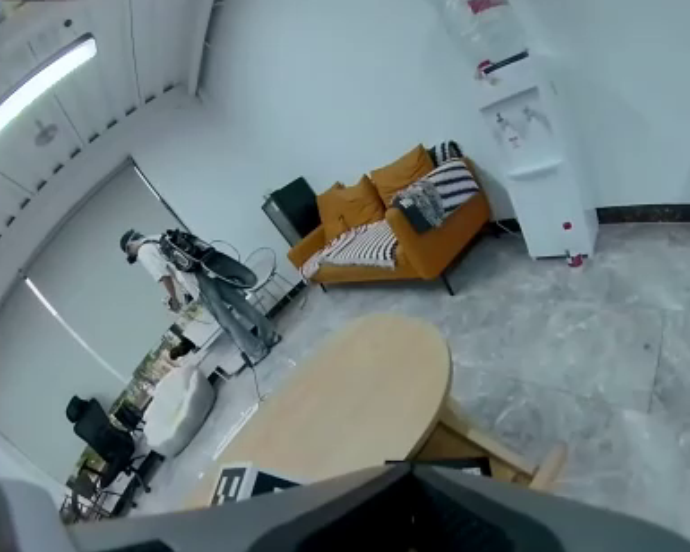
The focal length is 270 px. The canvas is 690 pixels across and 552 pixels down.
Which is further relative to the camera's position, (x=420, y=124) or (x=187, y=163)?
(x=187, y=163)

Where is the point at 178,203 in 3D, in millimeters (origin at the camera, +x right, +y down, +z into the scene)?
(-1852, -846, 2990)

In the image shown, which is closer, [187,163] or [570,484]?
[570,484]

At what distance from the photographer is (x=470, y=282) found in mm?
1320

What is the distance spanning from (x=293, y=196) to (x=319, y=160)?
19.30 inches

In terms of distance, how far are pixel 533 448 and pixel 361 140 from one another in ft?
6.67

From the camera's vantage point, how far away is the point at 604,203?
3.061 feet

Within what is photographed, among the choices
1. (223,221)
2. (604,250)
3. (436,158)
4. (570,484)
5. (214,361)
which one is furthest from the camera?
(223,221)

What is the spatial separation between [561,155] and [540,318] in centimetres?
62.2

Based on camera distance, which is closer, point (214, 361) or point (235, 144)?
point (214, 361)

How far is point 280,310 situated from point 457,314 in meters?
2.56

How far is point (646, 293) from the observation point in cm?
57.4

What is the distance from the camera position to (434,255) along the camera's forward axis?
1267 millimetres

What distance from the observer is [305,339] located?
2.15 metres

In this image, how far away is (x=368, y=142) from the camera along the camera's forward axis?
6.178 feet

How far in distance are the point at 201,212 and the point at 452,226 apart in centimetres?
280.6

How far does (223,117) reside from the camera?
3.05 metres

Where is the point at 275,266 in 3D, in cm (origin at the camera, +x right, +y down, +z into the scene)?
(-73.0, -11.1, 295.7)

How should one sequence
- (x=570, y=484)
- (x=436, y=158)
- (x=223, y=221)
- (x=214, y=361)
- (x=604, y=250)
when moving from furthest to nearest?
1. (x=223, y=221)
2. (x=214, y=361)
3. (x=436, y=158)
4. (x=604, y=250)
5. (x=570, y=484)

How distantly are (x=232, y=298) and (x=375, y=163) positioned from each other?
5.243ft

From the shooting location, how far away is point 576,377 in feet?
1.83

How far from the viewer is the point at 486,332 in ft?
3.14

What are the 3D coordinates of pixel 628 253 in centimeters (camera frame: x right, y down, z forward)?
(112.1, -16.5, 75.0)
